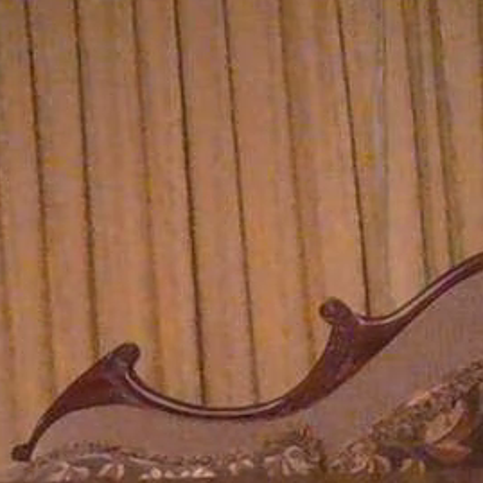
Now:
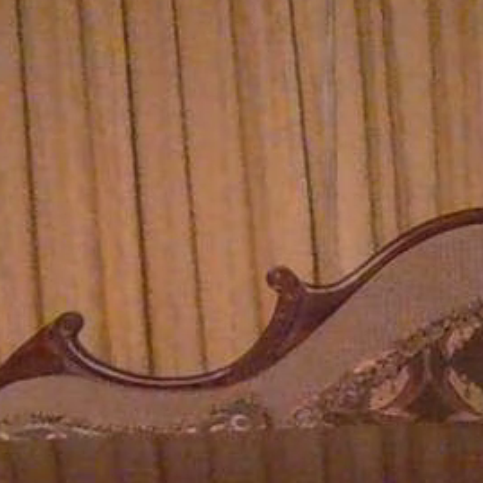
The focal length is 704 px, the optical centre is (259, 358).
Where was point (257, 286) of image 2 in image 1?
[310, 318]
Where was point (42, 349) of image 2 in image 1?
[99, 379]
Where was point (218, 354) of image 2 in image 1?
[270, 385]
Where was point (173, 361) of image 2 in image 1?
[226, 392]
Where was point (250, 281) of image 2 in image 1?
[303, 312]
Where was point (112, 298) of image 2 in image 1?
[166, 329]
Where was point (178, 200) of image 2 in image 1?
[231, 233]
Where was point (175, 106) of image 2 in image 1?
[228, 142]
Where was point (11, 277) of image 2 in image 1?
[69, 308]
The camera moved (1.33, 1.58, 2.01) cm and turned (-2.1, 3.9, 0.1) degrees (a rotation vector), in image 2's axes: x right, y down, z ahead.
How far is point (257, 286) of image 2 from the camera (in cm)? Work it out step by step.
Same point in image 1: (310, 318)
Lens distortion: small
With the camera's turn undone = (310, 318) rotated by (2.1, -3.9, -0.1) degrees = (262, 292)
Disparity in y = 292 - 286 = 6 px, too small to triangulate
Depth by eye ≈ 229.6 cm
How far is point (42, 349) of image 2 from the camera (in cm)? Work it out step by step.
Same point in image 1: (99, 379)
Lens distortion: small
With the camera's turn undone = (99, 379) rotated by (2.1, -3.9, -0.1) degrees = (48, 354)
Disparity in x = 48 - 42 = 6 px, too small to triangulate
Depth by eye ≈ 183.4 cm
